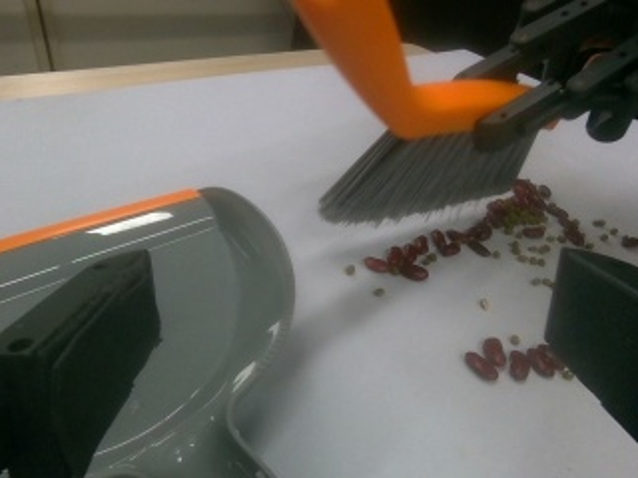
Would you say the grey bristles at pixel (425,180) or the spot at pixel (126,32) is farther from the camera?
spot at pixel (126,32)
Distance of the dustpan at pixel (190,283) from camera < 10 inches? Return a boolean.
True
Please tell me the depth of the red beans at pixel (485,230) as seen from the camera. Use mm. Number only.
289
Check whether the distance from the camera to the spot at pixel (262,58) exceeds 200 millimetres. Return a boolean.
True
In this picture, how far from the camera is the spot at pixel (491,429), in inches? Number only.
7.0
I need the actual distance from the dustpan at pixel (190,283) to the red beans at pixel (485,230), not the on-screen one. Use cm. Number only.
19.3
